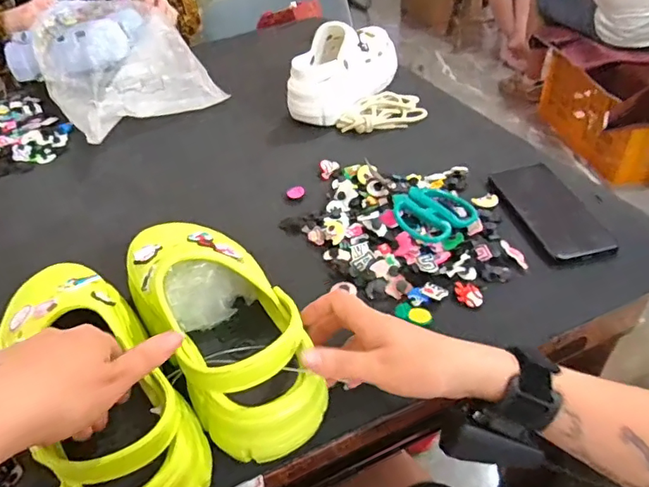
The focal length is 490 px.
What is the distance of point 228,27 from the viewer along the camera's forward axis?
5.816 ft

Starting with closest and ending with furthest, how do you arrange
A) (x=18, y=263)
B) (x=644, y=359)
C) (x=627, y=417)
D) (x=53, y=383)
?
(x=53, y=383) < (x=627, y=417) < (x=18, y=263) < (x=644, y=359)

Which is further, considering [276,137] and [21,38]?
[21,38]

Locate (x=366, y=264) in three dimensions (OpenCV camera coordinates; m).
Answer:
(0.045, 0.022, 0.523)

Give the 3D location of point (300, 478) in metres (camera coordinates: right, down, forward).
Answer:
(-0.022, 0.214, 0.449)

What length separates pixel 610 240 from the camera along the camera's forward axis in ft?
1.705

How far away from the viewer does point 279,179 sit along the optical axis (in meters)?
0.673

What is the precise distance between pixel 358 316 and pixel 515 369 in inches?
4.49

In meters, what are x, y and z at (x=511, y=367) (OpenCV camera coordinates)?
(0.124, 0.083, 0.328)

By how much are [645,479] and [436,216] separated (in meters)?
0.299

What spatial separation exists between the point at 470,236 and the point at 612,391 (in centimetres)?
23.7

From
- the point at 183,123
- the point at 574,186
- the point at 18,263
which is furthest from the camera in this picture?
the point at 574,186

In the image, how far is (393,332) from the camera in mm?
351

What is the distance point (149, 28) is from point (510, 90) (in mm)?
2076

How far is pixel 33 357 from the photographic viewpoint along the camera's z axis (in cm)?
25.2

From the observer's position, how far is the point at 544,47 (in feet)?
6.922

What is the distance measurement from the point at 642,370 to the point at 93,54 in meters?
0.965

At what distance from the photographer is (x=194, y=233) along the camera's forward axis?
47.4 cm

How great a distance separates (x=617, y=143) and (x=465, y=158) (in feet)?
4.773

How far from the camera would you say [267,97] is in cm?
88.3

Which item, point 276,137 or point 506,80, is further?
point 506,80

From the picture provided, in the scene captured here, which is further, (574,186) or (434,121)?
(574,186)

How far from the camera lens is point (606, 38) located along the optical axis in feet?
6.074
